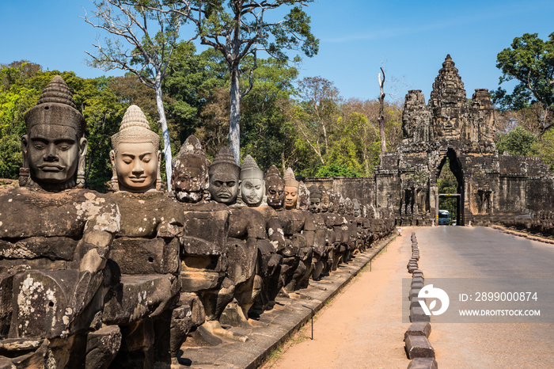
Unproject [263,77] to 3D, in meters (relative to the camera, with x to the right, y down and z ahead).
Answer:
(-1.23, -10.03, 51.66)

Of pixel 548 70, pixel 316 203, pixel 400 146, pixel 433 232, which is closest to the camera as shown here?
pixel 316 203

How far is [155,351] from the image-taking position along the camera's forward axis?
15.3 feet

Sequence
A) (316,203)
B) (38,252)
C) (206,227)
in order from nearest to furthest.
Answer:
(38,252) → (206,227) → (316,203)

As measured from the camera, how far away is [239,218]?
277 inches

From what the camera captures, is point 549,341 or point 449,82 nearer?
point 549,341

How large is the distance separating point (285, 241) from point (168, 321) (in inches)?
146

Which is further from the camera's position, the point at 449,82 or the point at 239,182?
the point at 449,82

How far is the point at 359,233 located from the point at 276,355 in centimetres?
1245

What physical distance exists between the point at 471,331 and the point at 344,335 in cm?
166

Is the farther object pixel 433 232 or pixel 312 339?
pixel 433 232

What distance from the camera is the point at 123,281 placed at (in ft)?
13.0

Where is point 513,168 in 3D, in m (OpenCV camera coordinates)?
(20.91, -1.44, 48.53)

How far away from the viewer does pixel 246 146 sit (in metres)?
46.7

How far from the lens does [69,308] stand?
9.56ft

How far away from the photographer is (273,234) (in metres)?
7.83

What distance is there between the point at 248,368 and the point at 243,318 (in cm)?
168

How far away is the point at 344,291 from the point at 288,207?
7.88 ft

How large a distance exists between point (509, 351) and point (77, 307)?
16.4 ft

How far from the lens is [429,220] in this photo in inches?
1788

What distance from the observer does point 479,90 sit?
59125mm

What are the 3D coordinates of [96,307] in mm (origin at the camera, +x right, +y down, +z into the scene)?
(-1073, 730, 3252)

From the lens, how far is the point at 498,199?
47469 millimetres
